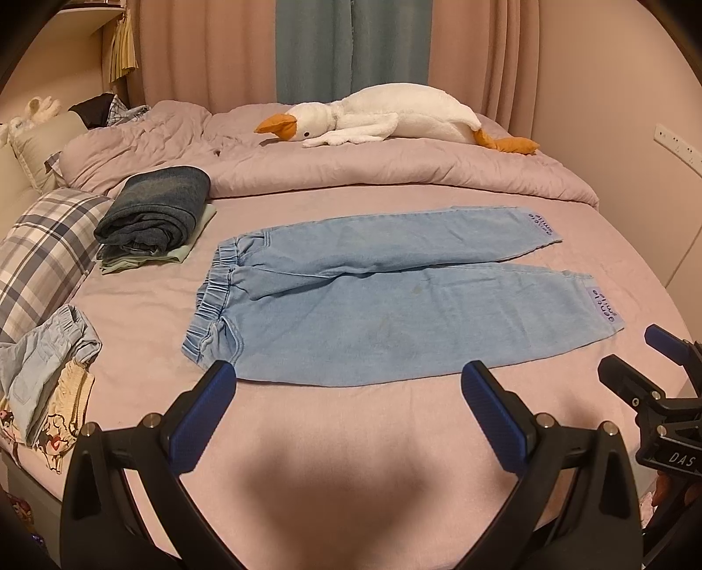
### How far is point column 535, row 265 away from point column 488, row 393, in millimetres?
Best guess: 423 millimetres.

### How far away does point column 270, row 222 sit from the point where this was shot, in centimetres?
48.4 centimetres, roughly.

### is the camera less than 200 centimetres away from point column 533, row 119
Yes

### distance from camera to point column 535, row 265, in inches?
15.7 inches.

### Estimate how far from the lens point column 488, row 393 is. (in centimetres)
8.5 centimetres, roughly.

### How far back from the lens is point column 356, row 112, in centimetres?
About 69.2 centimetres from the camera.

